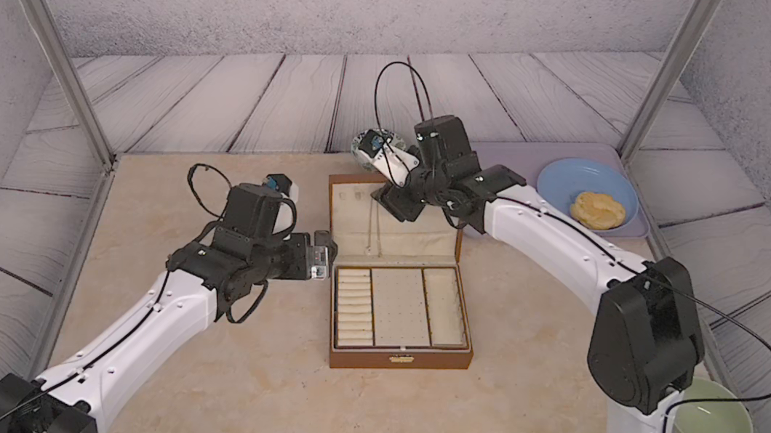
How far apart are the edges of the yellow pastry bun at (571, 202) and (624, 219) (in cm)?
10.3
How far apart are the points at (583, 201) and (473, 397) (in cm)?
46.3
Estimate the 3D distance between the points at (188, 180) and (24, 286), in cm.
49.7
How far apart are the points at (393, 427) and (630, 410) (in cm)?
40.0
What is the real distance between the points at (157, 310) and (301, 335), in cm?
45.6
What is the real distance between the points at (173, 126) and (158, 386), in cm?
56.9
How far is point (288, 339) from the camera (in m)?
0.952
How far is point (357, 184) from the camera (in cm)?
89.7
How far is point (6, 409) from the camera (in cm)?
42.4
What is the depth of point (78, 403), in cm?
43.6
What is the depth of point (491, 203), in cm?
64.4
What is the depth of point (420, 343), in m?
0.877
